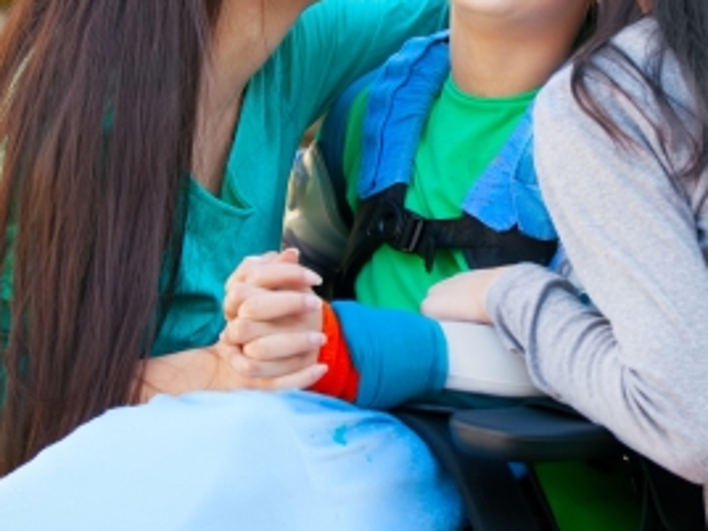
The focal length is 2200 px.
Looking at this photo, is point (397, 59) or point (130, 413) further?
point (397, 59)

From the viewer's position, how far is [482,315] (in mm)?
2363

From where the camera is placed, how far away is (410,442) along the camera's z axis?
2.29 metres

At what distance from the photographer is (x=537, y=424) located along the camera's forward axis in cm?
218

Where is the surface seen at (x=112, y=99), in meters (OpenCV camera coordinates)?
(-0.26, -0.18, 2.43)

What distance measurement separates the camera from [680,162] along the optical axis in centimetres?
214

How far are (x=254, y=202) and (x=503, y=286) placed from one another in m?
0.46

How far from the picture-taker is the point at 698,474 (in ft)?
6.81

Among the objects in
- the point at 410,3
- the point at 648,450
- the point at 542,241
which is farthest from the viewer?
the point at 410,3

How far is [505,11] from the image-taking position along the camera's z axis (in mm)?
2604

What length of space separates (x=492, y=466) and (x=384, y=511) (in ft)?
0.45

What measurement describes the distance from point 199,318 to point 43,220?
0.25 meters

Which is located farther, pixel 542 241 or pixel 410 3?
pixel 410 3

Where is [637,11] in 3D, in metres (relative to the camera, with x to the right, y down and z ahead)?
(0.30, -0.26, 2.28)

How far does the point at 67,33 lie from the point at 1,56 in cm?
11

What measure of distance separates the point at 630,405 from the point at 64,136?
2.31 feet

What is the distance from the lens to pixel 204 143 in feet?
8.60

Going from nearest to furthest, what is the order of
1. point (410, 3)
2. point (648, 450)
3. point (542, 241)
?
point (648, 450) < point (542, 241) < point (410, 3)

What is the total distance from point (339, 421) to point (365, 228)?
0.45 meters

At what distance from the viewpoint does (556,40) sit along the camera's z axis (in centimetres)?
268

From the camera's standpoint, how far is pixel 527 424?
2.17 meters

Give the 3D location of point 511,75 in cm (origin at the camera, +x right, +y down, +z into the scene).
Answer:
(19, -23, 269)
